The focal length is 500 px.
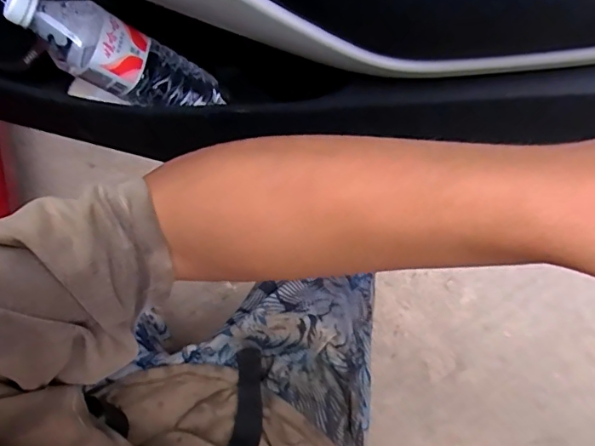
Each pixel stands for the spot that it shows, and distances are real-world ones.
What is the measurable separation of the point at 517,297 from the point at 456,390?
218 millimetres

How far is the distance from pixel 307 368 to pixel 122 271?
1.082ft

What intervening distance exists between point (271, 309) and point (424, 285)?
0.564 metres

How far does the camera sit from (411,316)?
41.46 inches

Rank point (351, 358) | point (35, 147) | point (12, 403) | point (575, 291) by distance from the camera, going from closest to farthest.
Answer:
1. point (12, 403)
2. point (351, 358)
3. point (35, 147)
4. point (575, 291)

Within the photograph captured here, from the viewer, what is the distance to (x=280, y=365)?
1.781 feet

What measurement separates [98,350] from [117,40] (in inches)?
12.08

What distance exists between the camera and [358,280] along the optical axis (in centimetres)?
62.2

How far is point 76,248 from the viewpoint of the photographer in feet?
0.752

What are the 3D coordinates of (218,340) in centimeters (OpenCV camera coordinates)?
(-9.4, 13.9, 57.8)

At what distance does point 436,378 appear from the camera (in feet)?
3.399

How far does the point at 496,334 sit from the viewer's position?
1019mm

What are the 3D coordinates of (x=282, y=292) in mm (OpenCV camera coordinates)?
(-18, 80, 566)

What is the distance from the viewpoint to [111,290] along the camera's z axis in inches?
9.60

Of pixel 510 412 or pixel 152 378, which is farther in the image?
pixel 510 412

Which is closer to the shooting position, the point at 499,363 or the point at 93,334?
the point at 93,334

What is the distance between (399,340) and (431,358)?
0.239 ft

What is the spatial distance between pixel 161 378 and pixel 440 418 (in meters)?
0.663

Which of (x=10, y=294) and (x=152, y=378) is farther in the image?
(x=152, y=378)

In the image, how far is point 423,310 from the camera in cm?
105.1

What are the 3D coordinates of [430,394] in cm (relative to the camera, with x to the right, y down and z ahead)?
(26.8, 35.1, 103.4)

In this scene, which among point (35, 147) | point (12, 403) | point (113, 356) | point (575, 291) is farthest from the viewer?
point (575, 291)

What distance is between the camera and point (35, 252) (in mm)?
217
